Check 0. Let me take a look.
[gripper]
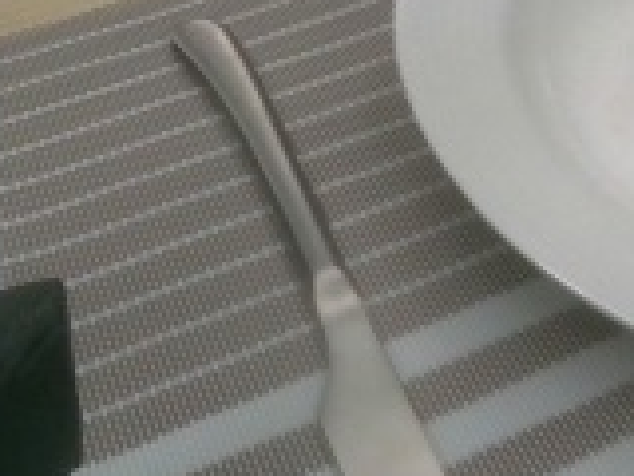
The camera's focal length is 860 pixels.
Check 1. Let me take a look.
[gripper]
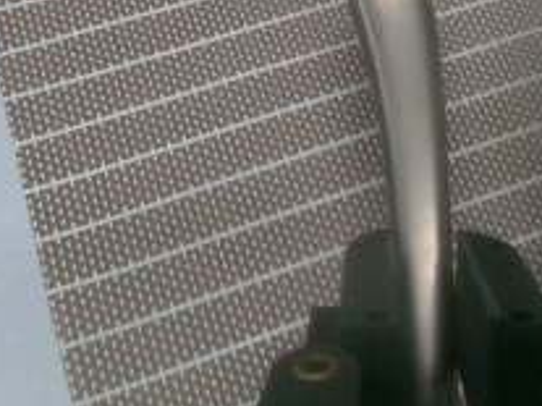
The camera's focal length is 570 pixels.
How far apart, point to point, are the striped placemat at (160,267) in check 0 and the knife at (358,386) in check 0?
6.1 cm
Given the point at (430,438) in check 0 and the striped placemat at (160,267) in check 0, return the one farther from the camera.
the striped placemat at (160,267) in check 0
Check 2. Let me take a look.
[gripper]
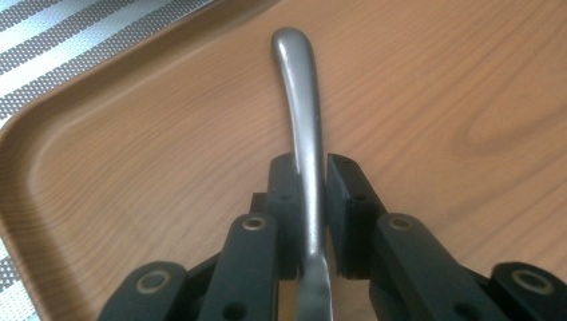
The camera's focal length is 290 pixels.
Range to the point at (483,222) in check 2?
12.4 cm
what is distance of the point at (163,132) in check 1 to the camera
14.4 cm
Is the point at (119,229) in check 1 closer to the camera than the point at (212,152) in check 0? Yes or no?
yes
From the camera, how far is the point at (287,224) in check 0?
22.9 cm
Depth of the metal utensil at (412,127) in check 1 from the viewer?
10.4 cm
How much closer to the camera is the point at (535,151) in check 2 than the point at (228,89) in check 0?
11.7 cm
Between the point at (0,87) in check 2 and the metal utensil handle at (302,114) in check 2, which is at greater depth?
the point at (0,87) in check 2
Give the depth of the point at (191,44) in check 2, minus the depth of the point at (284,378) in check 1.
7.1 cm
